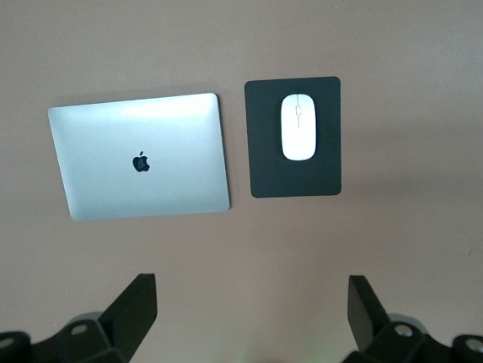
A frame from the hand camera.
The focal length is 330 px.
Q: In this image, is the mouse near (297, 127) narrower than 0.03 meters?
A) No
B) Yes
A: A) No
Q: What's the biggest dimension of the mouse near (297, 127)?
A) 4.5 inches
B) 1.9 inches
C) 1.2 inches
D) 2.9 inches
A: A) 4.5 inches
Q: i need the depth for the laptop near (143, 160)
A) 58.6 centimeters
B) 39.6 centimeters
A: A) 58.6 centimeters
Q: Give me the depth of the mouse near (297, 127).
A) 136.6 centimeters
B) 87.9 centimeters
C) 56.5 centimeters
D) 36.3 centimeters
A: C) 56.5 centimeters
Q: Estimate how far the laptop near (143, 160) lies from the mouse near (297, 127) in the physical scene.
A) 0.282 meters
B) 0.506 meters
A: A) 0.282 meters
